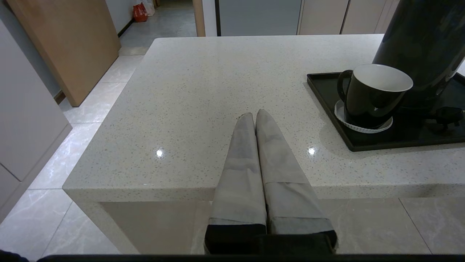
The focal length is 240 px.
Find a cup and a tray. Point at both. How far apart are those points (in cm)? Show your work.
Cup: at (380, 84), depth: about 38.6 cm
Tray: at (414, 131), depth: about 42.2 cm
Gap across the image: about 11.6 cm
Depth gap = 42.2 - 38.6 = 3.6 cm
Distance = sqrt(gap across the image^2 + depth gap^2) = sqrt(11.6^2 + 3.6^2) = 12.1 cm
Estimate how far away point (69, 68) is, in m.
1.611
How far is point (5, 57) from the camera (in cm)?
108.6
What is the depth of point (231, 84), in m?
0.553
